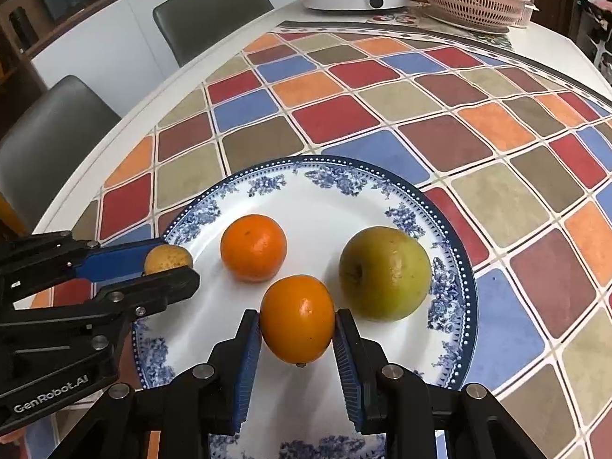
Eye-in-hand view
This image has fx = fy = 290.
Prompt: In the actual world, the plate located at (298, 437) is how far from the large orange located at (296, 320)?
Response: It comes to 7.6 centimetres.

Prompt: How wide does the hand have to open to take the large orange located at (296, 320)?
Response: About 2.8 centimetres, judging by the image.

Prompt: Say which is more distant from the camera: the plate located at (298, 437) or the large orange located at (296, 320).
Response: The plate is more distant.

